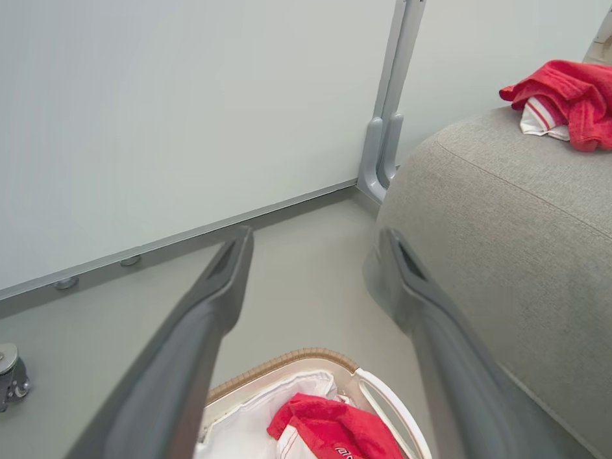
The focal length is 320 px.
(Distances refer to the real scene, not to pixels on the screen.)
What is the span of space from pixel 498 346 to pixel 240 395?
323 millimetres

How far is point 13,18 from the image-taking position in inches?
12.09

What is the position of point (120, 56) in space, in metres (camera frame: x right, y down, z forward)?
(-0.231, -0.216, 0.382)

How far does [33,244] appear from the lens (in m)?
0.459

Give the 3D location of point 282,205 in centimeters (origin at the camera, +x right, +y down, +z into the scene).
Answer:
(-5.1, -5.4, 70.7)

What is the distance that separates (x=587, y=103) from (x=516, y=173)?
132 mm

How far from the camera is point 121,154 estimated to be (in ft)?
1.488

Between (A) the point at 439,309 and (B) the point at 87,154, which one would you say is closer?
(A) the point at 439,309

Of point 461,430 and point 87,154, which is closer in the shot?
point 461,430

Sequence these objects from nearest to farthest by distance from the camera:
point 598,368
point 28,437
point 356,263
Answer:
point 598,368, point 28,437, point 356,263

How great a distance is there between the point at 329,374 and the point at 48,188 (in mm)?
448

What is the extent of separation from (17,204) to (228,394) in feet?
1.246

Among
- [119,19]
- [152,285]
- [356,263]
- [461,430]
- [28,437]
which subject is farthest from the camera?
[356,263]

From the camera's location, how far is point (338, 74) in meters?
0.581

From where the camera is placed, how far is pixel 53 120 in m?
0.383

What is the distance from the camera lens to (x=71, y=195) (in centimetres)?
44.9

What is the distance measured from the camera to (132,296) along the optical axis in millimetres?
576

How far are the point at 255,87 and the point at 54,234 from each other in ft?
1.253

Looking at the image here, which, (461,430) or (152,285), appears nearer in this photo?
(461,430)

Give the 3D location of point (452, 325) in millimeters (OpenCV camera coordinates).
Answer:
(32, 21, 70)

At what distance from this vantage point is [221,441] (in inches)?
13.78

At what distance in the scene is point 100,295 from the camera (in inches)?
22.55

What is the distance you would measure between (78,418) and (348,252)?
0.533m
